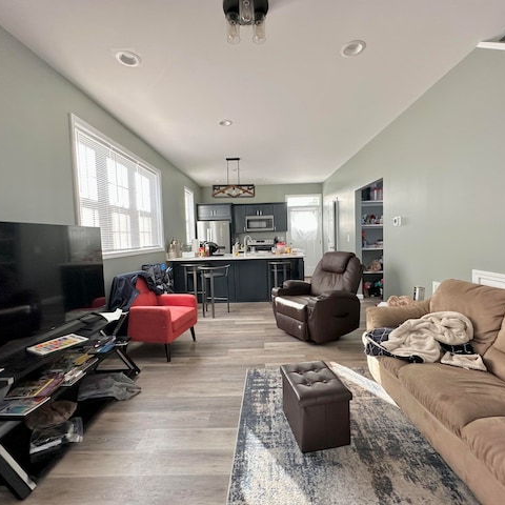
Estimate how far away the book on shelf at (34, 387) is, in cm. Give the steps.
Endpoints: (5, 396), (63, 382)
True size ≈ 34.9 cm
Size in the image = √((63 − 5)² + (396 − 382)²) = 60 px
Focal length ≈ 270 px
Depth = focal length × true size / size in the image = 270 × 34.9 / 60 = 157.1 cm
